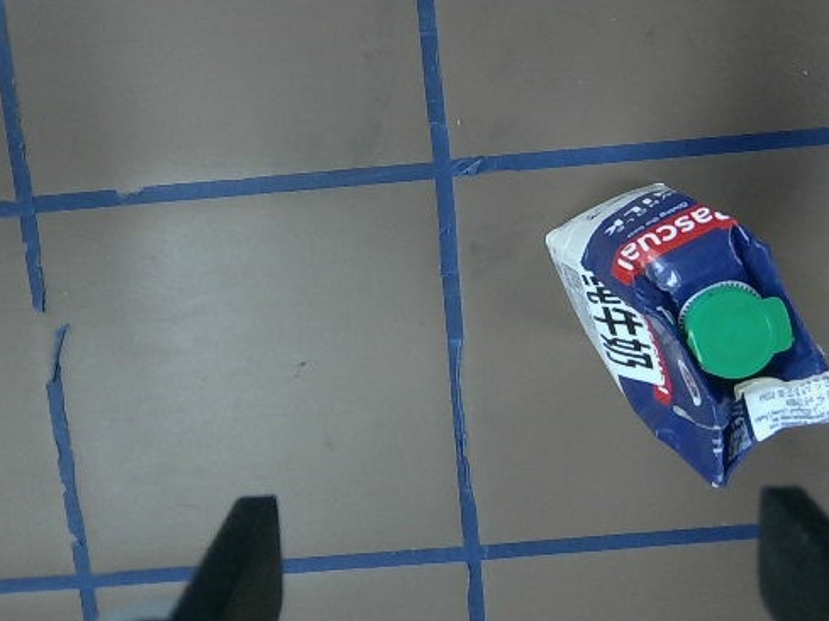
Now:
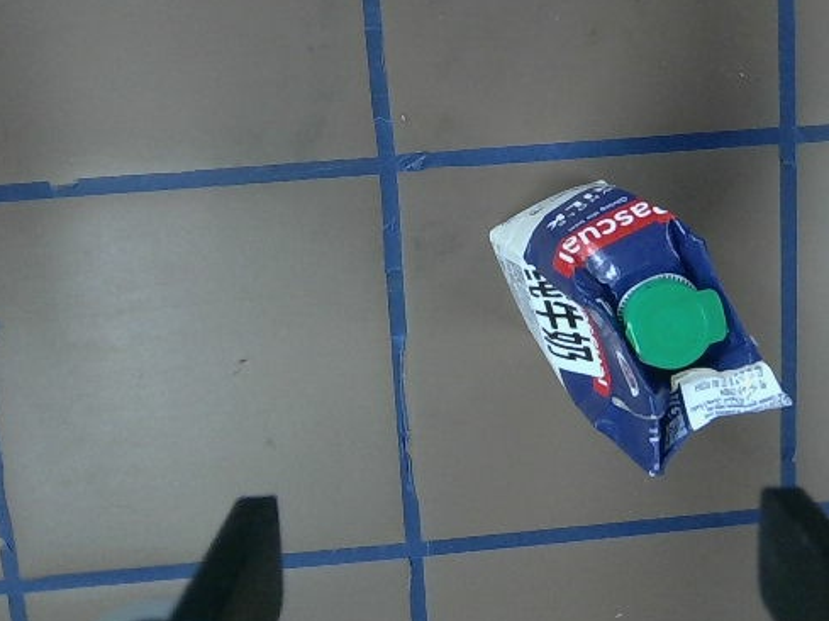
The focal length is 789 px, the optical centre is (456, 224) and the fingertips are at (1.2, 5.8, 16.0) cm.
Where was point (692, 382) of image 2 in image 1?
[756, 392]
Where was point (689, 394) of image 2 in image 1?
[753, 404]
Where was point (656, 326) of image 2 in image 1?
[720, 335]
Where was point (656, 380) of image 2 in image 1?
[720, 390]
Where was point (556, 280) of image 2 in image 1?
[615, 287]
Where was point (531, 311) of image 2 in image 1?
[589, 317]
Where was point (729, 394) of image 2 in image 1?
[796, 405]
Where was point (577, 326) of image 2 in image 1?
[636, 333]
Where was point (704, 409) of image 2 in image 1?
[769, 420]
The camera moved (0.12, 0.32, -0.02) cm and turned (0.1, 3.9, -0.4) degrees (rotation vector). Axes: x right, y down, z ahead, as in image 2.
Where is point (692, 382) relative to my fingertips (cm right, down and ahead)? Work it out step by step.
Same point in image 1: (756, 392)
Lens distortion: small
Without the rotation = (756, 392) rotated by (-0.1, -3.9, 0.4) degrees = (695, 391)
Parallax in y = 391 - 382 = 9 px, too small to triangulate
Estimated depth ≈ 28.6 cm
Right of the camera = (x - centre x) * depth / focal length = (692 - 456) * 28.6 / 789 = 8.6 cm
Down from the camera = (y - centre y) * depth / focal length = (382 - 224) * 28.6 / 789 = 5.7 cm
Offset = (right, down, depth) - fingertips = (8.6, 5.7, 28.6) - (1.2, 5.8, 16.0) = (7.4, -0.1, 12.6) cm
Is that point where the fingertips would close? no
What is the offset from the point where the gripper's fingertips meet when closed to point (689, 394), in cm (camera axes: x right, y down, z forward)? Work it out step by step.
Same point in image 1: (753, 404)
Lens distortion: small
Without the rotation = (753, 404) rotated by (-0.1, -3.9, 0.4) degrees = (692, 403)
Parallax in y = 403 - 394 = 9 px, too small to triangulate
Estimated depth ≈ 28.3 cm
Right of the camera = (x - centre x) * depth / focal length = (689 - 456) * 28.3 / 789 = 8.4 cm
Down from the camera = (y - centre y) * depth / focal length = (394 - 224) * 28.3 / 789 = 6.1 cm
Offset = (right, down, depth) - fingertips = (8.4, 6.1, 28.3) - (1.2, 5.8, 16.0) = (7.2, 0.3, 12.3) cm
Is that point where the fingertips would close? no
